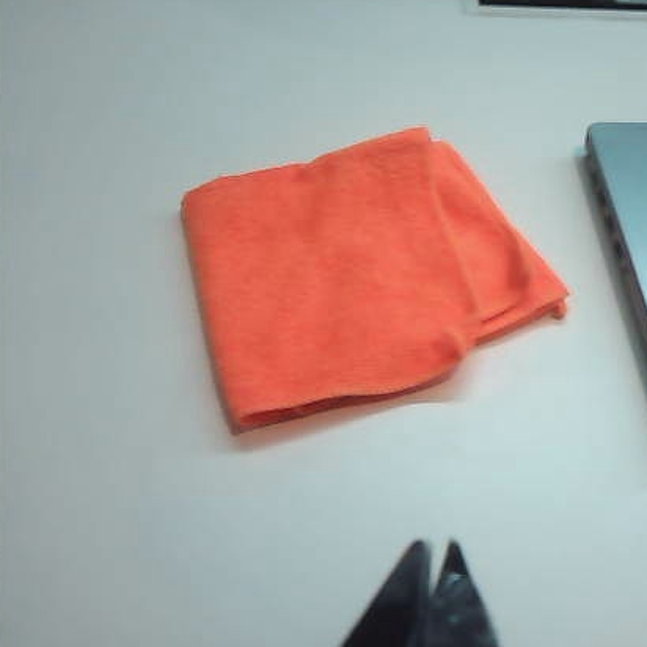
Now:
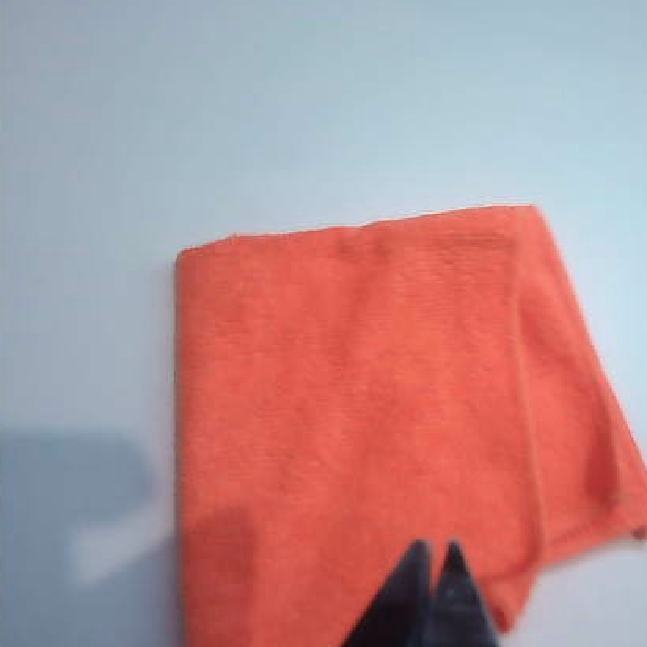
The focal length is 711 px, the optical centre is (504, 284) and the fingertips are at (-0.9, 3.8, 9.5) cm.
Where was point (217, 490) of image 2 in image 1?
[235, 318]
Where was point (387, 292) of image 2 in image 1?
[337, 194]
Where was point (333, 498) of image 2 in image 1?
[320, 313]
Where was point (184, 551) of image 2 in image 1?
[216, 353]
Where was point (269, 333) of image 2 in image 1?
[255, 230]
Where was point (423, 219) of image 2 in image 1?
[355, 145]
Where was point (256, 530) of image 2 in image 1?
[267, 336]
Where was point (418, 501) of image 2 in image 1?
[384, 306]
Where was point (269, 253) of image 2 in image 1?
[246, 183]
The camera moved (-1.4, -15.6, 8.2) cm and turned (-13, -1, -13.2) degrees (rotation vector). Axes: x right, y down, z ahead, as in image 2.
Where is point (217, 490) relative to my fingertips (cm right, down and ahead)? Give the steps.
Same point in image 1: (235, 318)
Lens distortion: small
Without the rotation = (235, 318) rotated by (13, 1, 13.2) degrees = (261, 94)
Parallax in y = 94 - 490 = -396 px
Pixels from centre = 94 - 284 = -190 px
Depth = (focal length * move down - pixels from centre * move ahead) / parallax = (711 * (-15.6) - (-190) * 8.2) / (-396) = (-11091.6 - (-1558)) / (-396) = -9533.6 / (-396) = 24.1 cm
Right of the camera = (x - centre x) * depth / focal length = (217 - 504) * 24.1 / 711 = -9.7 cm
Down from the camera = (y - centre y) * depth / focal length = (490 - 284) * 24.1 / 711 = 7.0 cm
From the fingertips = (right, down, depth) - fingertips = (-9.7, 7.0, 24.1) - (-0.9, 3.8, 9.5) = (-8.8, 3.2, 14.6) cm
Between the fingers? no
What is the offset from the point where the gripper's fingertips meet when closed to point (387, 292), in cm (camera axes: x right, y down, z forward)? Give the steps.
Same point in image 1: (337, 194)
Lens distortion: small
Without the rotation = (337, 194) rotated by (13, 1, 13.2) degrees = (386, -13)
Parallax in y = -13 - 292 = -305 px
Pixels from centre = -13 - 284 = -297 px
Depth = (focal length * move down - pixels from centre * move ahead) / parallax = (711 * (-15.6) - (-297) * 8.2) / (-305) = (-11091.6 - (-2435.4)) / (-305) = -8656.2 / (-305) = 28.4 cm
Right of the camera = (x - centre x) * depth / focal length = (387 - 504) * 28.4 / 711 = -4.7 cm
Down from the camera = (y - centre y) * depth / focal length = (292 - 284) * 28.4 / 711 = 0.3 cm
From the fingertips = (right, down, depth) - fingertips = (-4.7, 0.3, 28.4) - (-0.9, 3.8, 9.5) = (-3.8, -3.5, 18.9) cm
Between the fingers? no
